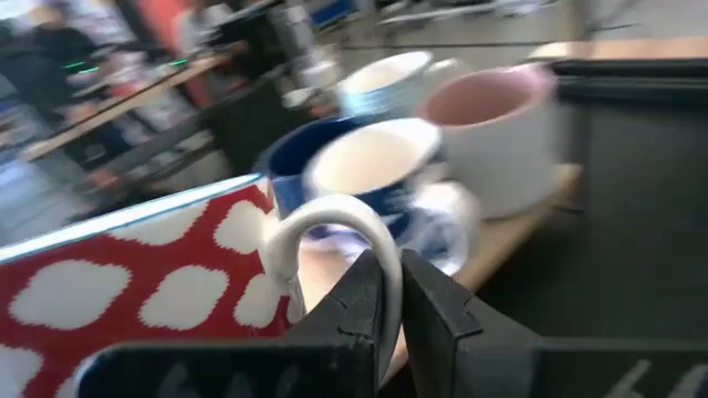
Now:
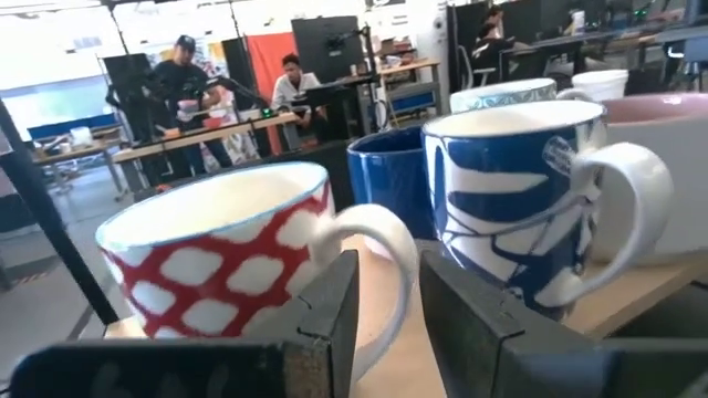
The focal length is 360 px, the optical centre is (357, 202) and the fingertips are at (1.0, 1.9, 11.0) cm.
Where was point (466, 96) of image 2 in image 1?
[355, 89]
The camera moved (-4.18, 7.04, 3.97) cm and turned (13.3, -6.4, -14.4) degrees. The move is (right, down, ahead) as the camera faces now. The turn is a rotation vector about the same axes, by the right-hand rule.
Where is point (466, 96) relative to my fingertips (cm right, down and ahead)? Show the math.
Match in image 1: (355, 89)
Lens distortion: small
With the camera's turn undone = (355, 89) rotated by (-13.3, 6.4, 14.4) degrees = (411, 183)
Parallax in y = 183 − 96 = 87 px
Pixels from centre = 183 − 202 = -19 px
Depth = (focal length × move down − pixels from centre × move ahead) / parallax = (360 × 7.04 − (-19) × 3.97) / 87 = (2534.4 − (-75.43)) / 87 = 2609.83 / 87 = 30.0 cm
Right of the camera = (x − centre x) × depth / focal length = (466 − 357) × 30.0 / 360 = 9.1 cm
Down from the camera = (y − centre y) × depth / focal length = (96 − 202) × 30.0 / 360 = -8.8 cm
Offset = (right, down, depth) − fingertips = (9.1, -8.8, 30.0) − (1.0, 1.9, 11.0) = (8.1, -10.7, 19.0) cm
Between the fingers? no
